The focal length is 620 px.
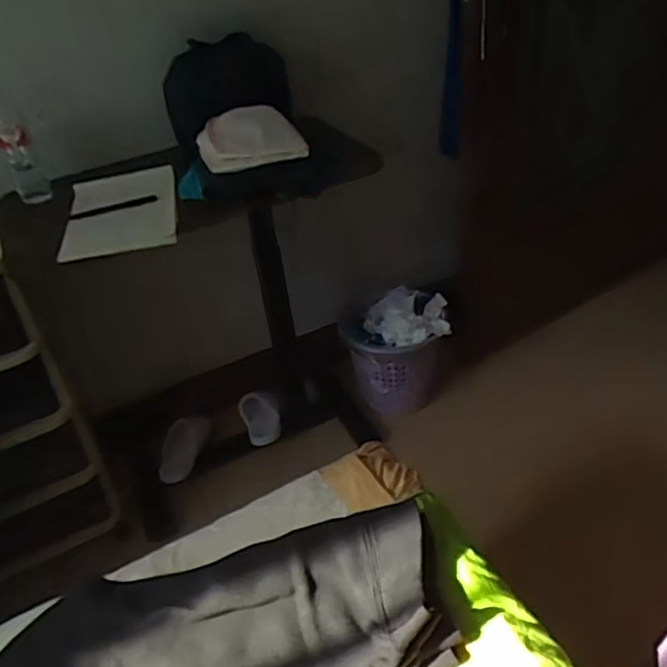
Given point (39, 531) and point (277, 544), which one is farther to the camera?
point (39, 531)

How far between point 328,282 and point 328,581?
3.631ft

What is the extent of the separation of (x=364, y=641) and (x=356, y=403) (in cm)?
144.2

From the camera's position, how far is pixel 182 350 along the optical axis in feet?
5.589

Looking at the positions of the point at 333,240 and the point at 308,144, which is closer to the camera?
the point at 308,144

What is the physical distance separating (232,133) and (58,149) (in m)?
0.436

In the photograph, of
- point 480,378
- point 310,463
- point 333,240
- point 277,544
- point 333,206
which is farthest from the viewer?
point 480,378

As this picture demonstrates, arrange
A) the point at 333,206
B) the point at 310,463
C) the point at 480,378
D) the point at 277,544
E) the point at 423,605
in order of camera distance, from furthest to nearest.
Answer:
the point at 480,378, the point at 310,463, the point at 333,206, the point at 277,544, the point at 423,605

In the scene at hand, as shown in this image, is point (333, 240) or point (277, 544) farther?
point (333, 240)

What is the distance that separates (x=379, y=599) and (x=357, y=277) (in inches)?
47.62

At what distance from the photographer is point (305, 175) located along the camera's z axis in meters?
1.142

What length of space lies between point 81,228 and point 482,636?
0.961 metres

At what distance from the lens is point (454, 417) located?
2021 millimetres

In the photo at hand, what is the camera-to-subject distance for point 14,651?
2.242ft

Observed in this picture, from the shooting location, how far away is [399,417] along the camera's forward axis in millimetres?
1881

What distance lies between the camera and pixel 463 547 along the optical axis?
77.2 centimetres

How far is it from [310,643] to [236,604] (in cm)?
9.4

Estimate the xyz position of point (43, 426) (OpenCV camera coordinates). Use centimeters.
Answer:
(-61.6, 19.6, 132.2)

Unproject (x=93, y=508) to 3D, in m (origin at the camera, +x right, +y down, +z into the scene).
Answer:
(-0.571, 0.416, 1.482)

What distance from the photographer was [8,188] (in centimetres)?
124.9

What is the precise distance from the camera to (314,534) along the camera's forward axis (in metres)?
0.758

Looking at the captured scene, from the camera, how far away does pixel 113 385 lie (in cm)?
167.6

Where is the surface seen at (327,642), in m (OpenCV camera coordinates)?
(-0.007, 0.336, 0.677)
